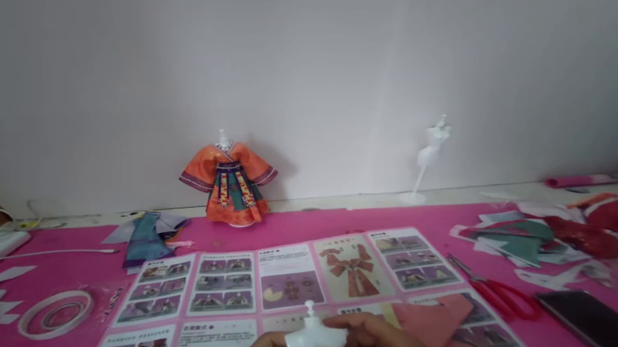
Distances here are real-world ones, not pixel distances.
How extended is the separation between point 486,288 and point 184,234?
0.544 metres

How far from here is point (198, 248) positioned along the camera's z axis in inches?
17.93

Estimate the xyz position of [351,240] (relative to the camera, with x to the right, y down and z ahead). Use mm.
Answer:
(76, 163, 460)

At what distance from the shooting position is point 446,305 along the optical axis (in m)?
0.339

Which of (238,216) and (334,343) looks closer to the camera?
(334,343)

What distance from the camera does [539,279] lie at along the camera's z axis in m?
0.411

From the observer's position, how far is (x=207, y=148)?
0.458 metres

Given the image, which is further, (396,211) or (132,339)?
(396,211)

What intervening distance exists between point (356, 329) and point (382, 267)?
0.186 metres

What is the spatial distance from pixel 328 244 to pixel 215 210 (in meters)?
0.247

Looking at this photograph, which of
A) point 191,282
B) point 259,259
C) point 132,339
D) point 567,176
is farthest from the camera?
point 567,176

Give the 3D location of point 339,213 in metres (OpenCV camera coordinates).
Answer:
(0.072, 0.126, 0.604)

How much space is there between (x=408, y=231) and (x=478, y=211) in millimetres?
237

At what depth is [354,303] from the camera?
350mm

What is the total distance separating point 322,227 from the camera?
539 millimetres

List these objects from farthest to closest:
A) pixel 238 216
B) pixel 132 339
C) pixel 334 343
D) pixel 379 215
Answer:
pixel 379 215 > pixel 238 216 > pixel 132 339 > pixel 334 343

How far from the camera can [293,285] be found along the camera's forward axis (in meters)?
0.375

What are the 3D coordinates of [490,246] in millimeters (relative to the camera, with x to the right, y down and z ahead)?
(327, 177, 476)

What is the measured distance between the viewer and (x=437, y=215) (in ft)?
1.968

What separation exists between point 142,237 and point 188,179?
0.181 metres

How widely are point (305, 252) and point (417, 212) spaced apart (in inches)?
12.32

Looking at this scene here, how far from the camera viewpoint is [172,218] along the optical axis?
21.57 inches

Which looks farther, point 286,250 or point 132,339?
point 286,250
